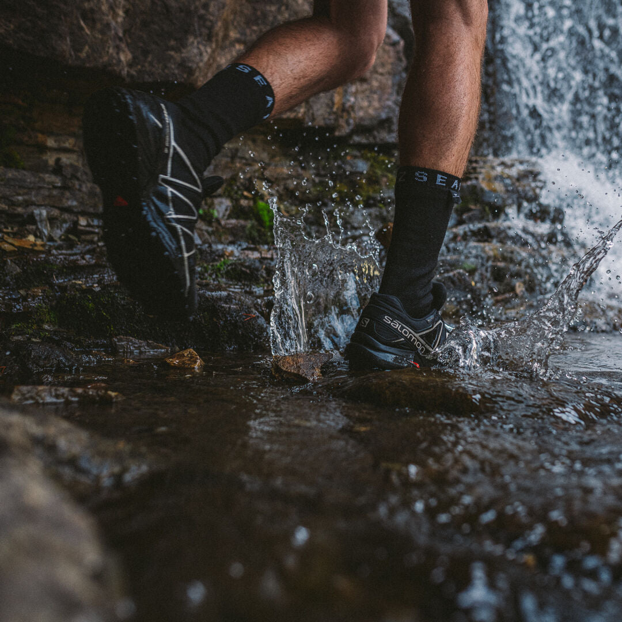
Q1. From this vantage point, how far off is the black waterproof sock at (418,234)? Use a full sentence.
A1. The black waterproof sock at (418,234) has a depth from the camera of 91.7 centimeters.

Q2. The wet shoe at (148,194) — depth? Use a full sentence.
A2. The photo places the wet shoe at (148,194) at a depth of 77.4 centimeters.

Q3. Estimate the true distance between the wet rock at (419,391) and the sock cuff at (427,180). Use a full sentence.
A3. The real-world distance between the wet rock at (419,391) and the sock cuff at (427,180) is approximately 33.9 centimeters.

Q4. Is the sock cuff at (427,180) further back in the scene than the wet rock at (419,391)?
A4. Yes

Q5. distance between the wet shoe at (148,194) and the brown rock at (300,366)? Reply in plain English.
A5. Straight-line distance, the wet shoe at (148,194) to the brown rock at (300,366): 30.8 centimeters.

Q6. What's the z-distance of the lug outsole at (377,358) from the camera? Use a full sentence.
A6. The z-distance from the camera to the lug outsole at (377,358) is 89.3 centimeters.

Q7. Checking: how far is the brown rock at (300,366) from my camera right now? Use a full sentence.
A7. The brown rock at (300,366) appears at a camera distance of 88.0 centimeters.

